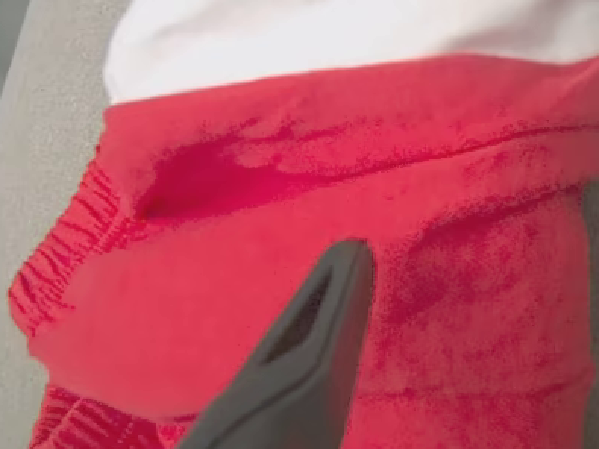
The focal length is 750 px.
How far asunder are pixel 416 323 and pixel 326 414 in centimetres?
3.7

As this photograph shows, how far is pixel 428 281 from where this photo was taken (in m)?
0.118

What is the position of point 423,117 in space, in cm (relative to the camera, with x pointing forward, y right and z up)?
(11.3, 1.8, 1.6)

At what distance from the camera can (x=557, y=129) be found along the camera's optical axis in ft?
0.363

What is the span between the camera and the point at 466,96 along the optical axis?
109 mm

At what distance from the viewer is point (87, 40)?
1.466 ft

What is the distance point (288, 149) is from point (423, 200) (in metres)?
0.027

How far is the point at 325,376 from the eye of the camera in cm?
8.6

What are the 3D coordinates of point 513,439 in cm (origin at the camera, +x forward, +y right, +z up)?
(11.8, 3.4, -3.5)

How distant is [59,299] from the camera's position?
0.188 meters

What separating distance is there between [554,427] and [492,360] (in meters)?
0.017

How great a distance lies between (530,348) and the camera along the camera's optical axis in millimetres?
116

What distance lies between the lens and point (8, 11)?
2020 millimetres

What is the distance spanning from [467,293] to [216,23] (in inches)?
2.36

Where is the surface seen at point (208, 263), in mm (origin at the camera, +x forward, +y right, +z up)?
(145, -16, -7)

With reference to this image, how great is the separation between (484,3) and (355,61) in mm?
21

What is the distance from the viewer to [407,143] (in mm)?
116
